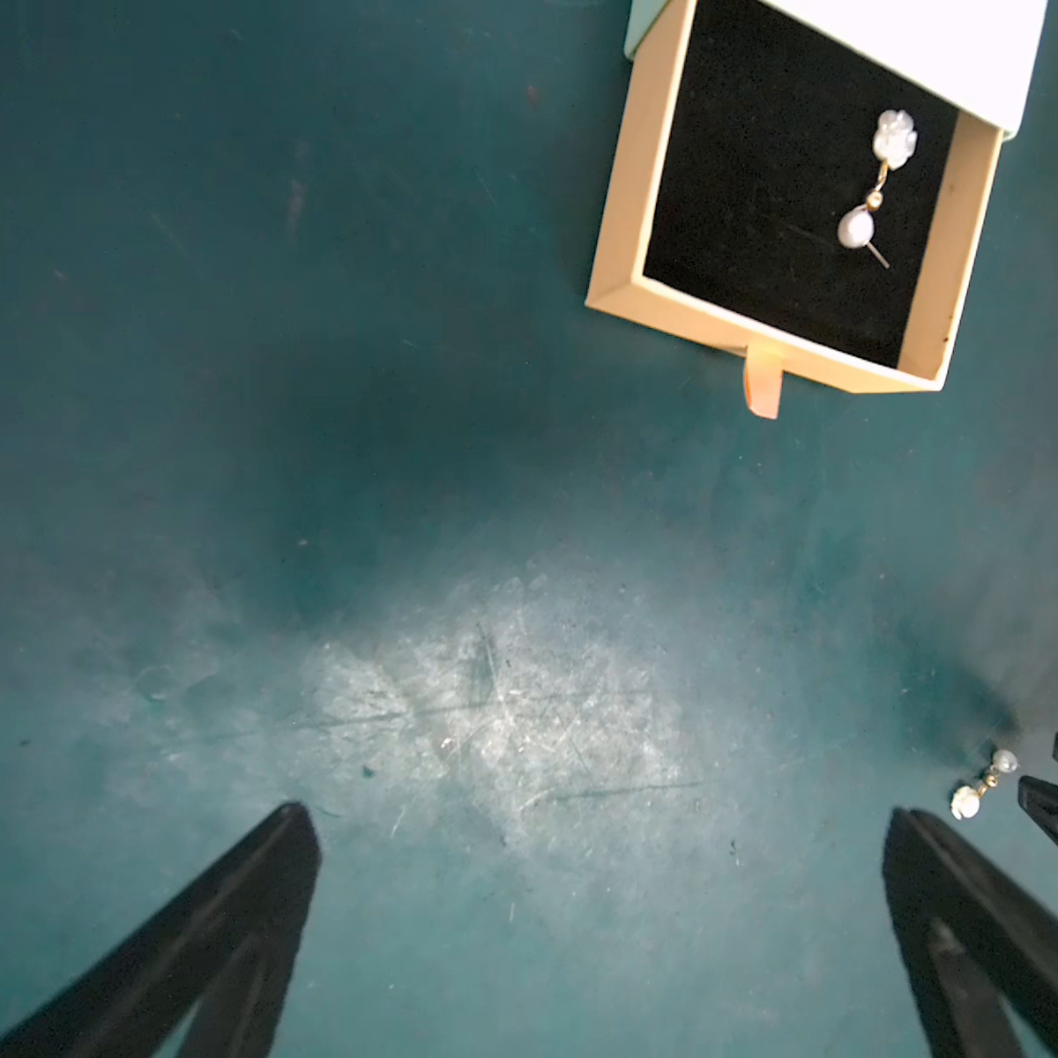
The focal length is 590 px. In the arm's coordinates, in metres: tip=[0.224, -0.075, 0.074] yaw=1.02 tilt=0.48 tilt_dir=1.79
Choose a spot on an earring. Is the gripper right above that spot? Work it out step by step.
Earring: at (896, 130)
Going straight down, the gripper lands at: (519, 684)
Gap right in the image ~ 0.089 m
Gap up in the image ~ 0.129 m
Image right, in the arm's axes = (cos(yaw), sin(yaw)) = (cos(1.02), sin(1.02)) = (0.523, 0.852)
Image up, in the arm's axes = (-sin(yaw), cos(yaw)) = (-0.852, 0.523)
Move = gap right * image right + gap up * image up = 0.089 * (0.523, 0.852) + 0.129 * (-0.852, 0.523) = (-0.063, 0.143) m
Goal = tip + move = (0.224, -0.075) + (-0.063, 0.143) = (0.161, 0.068) m
Distance to move = sqrt((-0.063)**2 + 0.143**2) = 0.156 m
Lined up (within 0.02 m)? 0.156 >= 0.02, so no
